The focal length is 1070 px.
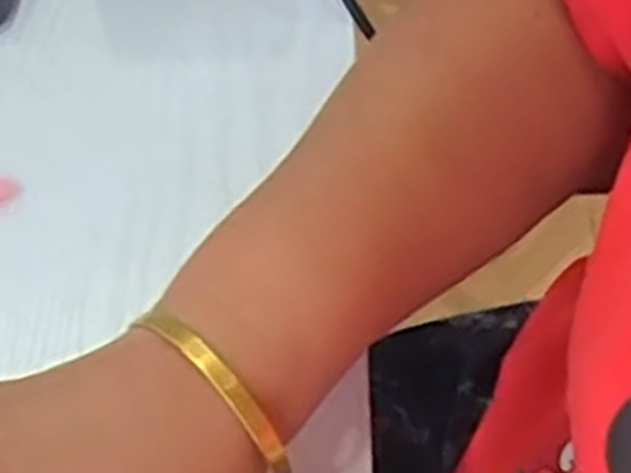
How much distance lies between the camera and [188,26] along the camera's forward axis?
44.4 centimetres

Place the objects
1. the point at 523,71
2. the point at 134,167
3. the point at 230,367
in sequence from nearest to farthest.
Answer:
1. the point at 230,367
2. the point at 523,71
3. the point at 134,167

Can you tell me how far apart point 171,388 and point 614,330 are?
0.12 m

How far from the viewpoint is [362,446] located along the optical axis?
0.32 m

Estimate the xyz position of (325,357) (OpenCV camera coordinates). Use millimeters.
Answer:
(2, 29, 263)

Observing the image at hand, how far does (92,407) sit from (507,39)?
0.17 metres

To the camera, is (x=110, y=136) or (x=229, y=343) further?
(x=110, y=136)

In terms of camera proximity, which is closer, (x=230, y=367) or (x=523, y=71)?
(x=230, y=367)

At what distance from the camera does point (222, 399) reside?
241 millimetres

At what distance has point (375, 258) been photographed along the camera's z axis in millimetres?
274

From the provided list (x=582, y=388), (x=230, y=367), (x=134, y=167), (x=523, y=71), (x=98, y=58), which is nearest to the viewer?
(x=230, y=367)

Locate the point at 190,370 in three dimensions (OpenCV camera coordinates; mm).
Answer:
(-28, 30, 242)

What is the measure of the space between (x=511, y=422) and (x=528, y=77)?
16.1cm

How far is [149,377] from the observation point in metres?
0.24

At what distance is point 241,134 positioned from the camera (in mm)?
394

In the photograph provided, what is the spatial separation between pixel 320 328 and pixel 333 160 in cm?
5.1

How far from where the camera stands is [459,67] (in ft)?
1.02

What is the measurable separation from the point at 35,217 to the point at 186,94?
0.251 ft

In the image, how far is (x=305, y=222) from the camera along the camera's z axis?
272mm

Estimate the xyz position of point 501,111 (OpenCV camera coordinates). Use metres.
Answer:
(0.055, -0.037, 0.317)

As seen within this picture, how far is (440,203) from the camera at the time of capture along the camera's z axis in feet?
0.98

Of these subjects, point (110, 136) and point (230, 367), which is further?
point (110, 136)

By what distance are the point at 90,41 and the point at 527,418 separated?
0.761 ft
